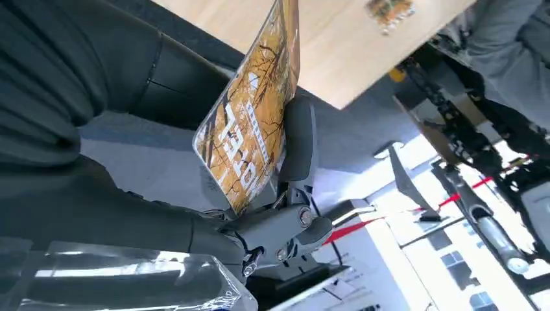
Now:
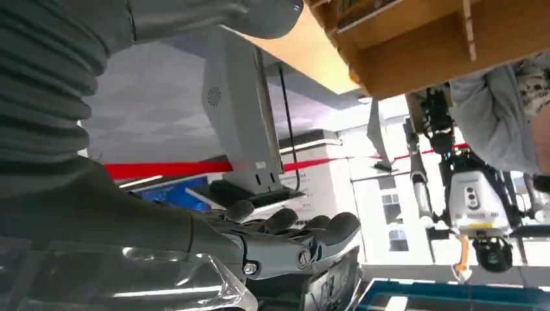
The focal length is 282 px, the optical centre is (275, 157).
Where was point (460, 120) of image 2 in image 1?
[511, 98]
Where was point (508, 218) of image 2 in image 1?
out of view
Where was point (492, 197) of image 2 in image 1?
out of view
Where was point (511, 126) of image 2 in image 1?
out of view
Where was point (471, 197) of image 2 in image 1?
out of view
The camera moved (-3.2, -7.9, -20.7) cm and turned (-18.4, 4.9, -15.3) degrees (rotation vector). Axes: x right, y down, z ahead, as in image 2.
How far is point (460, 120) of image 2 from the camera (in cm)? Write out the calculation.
In image 1: (511, 98)
Lens distortion: small
Without the rotation = (511, 98) rotated by (18.4, -4.9, 15.3) degrees = (509, 69)
Disparity in y = 69 - 120 = -51 px
Pixels from centre = 69 - 157 = -88 px
Depth = (focal length · move down - pixels from centre · move ahead) / disparity = (282 · (-7.9) - (-88) · (-20.7)) / (-51) = (-2227.8 - 1821.6) / (-51) = -4049.4 / (-51) = 79.4 cm
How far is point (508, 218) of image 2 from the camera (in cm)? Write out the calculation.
In image 1: out of view, so can't triangulate
Depth ≈ 157.2 cm
